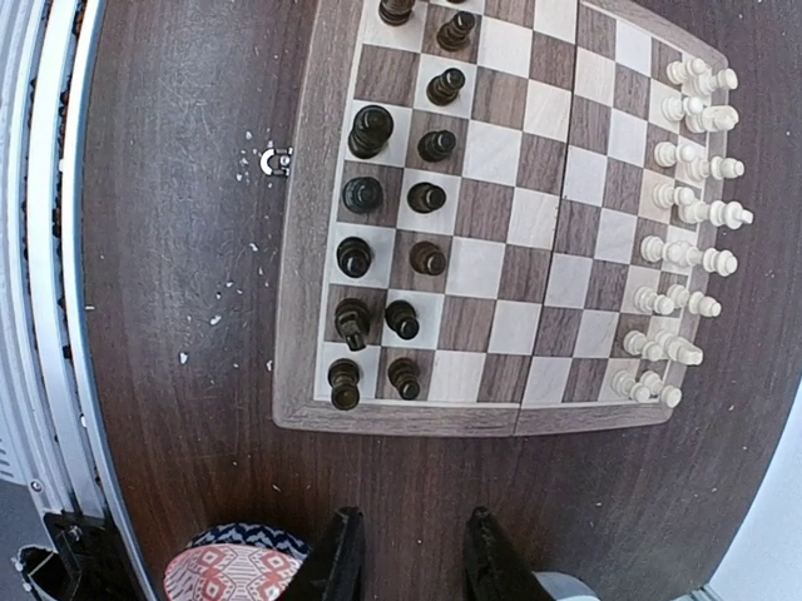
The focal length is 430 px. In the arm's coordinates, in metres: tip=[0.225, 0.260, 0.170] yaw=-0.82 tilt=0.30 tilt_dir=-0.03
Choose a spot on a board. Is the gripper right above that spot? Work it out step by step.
Board: at (549, 178)
Where the gripper would land: (358, 353)
Offset right in the image ≈ 0.105 m
Offset up in the image ≈ 0.089 m
Image right, in the arm's axes = (cos(yaw), sin(yaw)) = (cos(-0.82), sin(-0.82)) = (0.682, -0.731)
Image up, in the arm's axes = (-sin(yaw), cos(yaw)) = (0.731, 0.682)
Move = offset right × image right + offset up × image up = 0.105 × (0.682, -0.731) + 0.089 × (0.731, 0.682) = (0.137, -0.016) m
New position = tip + move = (0.225, 0.260) + (0.137, -0.016) = (0.362, 0.244) m
Length of the move = √(0.137² + (-0.016)²) = 0.138 m
Lined up (within 0.02 m)? 0.138 ≥ 0.02, so no
